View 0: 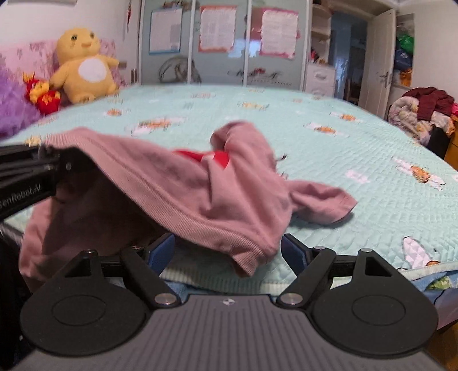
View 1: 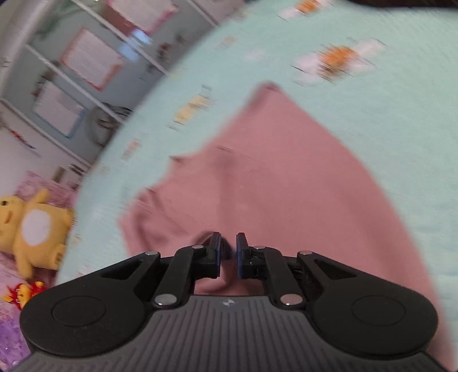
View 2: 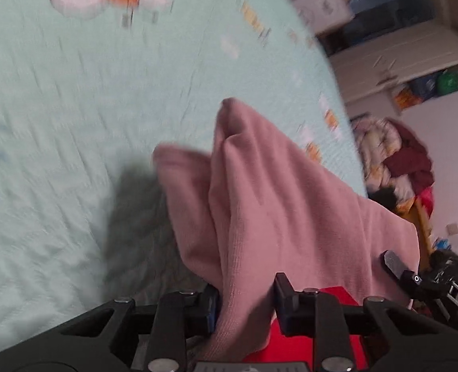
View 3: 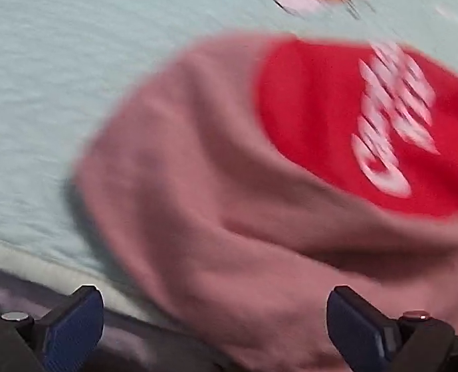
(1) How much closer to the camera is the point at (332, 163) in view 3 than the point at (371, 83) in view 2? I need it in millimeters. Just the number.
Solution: 2337
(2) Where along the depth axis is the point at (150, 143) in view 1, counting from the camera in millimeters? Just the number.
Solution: 576
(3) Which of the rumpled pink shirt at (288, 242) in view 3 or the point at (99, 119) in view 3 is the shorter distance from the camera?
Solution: rumpled pink shirt at (288, 242) in view 3
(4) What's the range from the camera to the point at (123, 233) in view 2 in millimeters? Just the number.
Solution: 199
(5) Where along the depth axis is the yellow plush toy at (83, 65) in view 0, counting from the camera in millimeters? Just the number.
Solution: 962
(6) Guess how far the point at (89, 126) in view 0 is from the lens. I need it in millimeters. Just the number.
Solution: 579
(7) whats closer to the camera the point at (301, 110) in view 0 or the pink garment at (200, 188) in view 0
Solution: pink garment at (200, 188) in view 0
